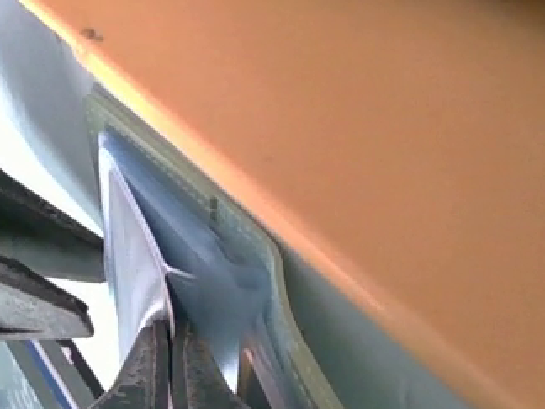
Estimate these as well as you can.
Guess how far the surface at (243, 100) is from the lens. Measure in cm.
6.4 cm, roughly.
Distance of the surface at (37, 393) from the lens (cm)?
41.4 cm or so.
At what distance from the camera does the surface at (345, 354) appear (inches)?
Roughly 5.0 in.
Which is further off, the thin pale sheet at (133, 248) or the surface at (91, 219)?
That would be the surface at (91, 219).
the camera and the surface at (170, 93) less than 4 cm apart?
No.
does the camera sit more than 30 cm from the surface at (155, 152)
No.
